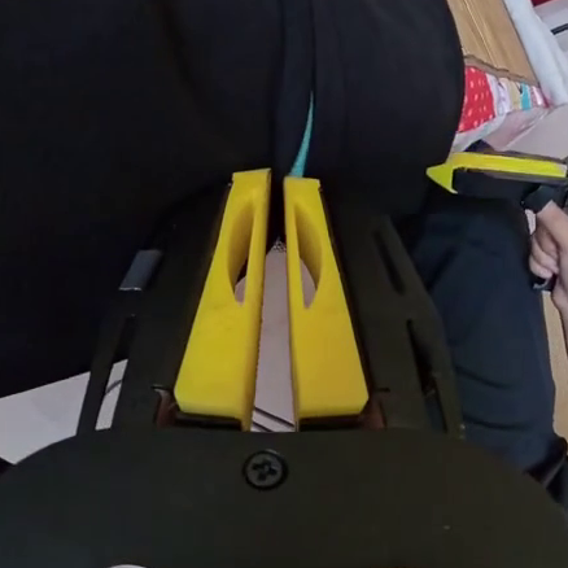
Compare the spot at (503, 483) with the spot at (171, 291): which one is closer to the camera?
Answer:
the spot at (503, 483)
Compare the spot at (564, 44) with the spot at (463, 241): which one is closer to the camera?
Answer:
the spot at (463, 241)
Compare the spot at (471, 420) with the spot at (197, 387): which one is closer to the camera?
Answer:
the spot at (197, 387)
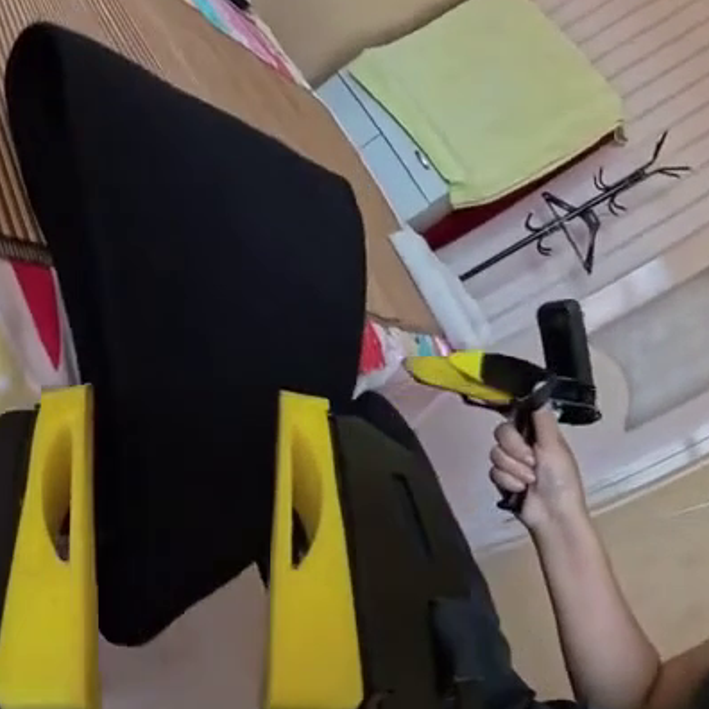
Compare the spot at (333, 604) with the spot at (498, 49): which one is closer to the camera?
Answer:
the spot at (333, 604)
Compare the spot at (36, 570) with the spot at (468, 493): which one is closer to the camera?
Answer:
the spot at (36, 570)
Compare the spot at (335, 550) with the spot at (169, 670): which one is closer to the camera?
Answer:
the spot at (335, 550)
